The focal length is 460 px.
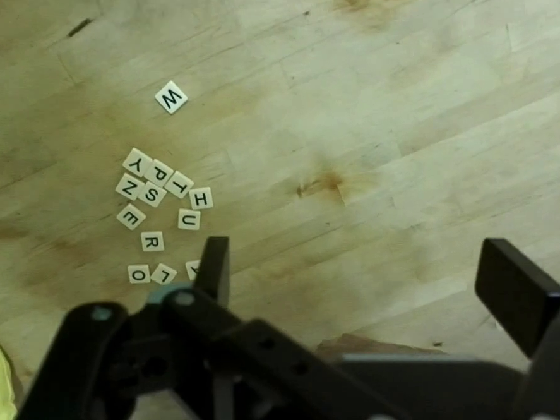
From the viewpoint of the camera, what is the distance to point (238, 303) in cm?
45.4

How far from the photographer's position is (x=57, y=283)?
1.401 ft

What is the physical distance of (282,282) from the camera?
1.469ft

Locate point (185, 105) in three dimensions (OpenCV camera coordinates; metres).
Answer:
(-0.075, -0.082, 0.363)

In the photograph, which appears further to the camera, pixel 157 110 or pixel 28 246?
pixel 28 246

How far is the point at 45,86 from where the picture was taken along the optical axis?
0.347m

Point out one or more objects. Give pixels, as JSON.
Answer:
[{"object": "tile", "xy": [191, 268]}]

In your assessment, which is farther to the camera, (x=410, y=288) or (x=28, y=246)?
(x=410, y=288)

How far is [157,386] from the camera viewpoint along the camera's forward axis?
115 millimetres

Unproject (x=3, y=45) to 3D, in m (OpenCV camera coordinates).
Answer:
(-0.202, -0.120, 0.332)

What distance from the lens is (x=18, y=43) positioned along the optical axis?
0.333 metres

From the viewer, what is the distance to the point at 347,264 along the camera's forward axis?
444 millimetres

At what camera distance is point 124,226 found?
0.406 m

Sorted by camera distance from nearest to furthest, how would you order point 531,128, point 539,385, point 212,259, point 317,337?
point 539,385, point 212,259, point 531,128, point 317,337

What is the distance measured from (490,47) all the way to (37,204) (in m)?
0.391

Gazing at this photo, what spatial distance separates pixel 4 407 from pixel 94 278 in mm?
152

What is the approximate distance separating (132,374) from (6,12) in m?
0.320

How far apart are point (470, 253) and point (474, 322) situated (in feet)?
0.290
